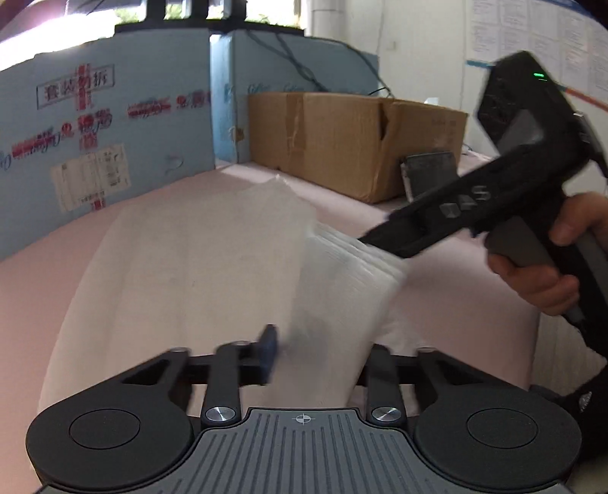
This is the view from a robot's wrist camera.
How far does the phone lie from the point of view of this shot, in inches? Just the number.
13.9
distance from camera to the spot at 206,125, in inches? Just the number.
17.8
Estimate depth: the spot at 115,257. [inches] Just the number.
10.0
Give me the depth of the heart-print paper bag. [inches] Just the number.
no heart-print paper bag visible
